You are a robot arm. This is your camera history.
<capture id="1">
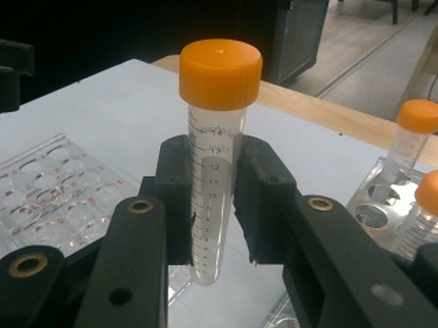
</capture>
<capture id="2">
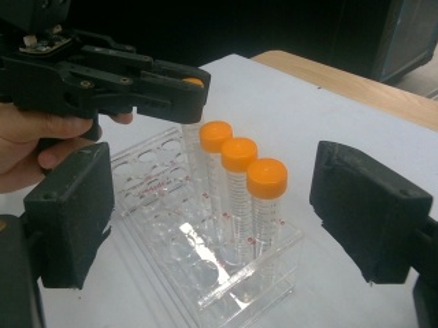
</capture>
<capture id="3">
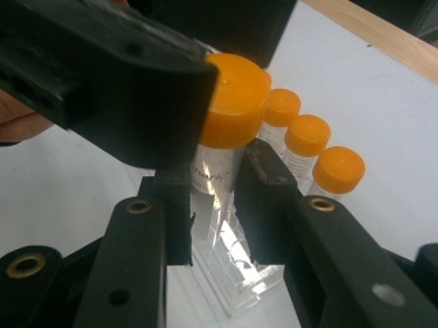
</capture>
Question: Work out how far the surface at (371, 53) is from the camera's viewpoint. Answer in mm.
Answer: Roughly 401 millimeters

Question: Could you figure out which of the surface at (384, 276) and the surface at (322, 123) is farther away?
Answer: The surface at (322, 123)

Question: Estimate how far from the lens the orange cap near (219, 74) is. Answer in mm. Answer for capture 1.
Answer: Roughly 68 millimeters

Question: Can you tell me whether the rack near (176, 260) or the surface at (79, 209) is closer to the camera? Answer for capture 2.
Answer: The surface at (79, 209)

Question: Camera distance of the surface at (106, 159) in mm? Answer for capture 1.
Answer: Roughly 339 millimeters

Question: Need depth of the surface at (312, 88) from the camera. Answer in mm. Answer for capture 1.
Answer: Roughly 1965 millimeters

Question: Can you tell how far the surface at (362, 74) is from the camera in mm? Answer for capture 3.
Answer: Roughly 375 millimeters

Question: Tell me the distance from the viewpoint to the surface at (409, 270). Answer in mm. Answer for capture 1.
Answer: Roughly 67 millimeters

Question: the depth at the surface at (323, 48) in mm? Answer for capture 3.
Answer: Roughly 405 millimeters

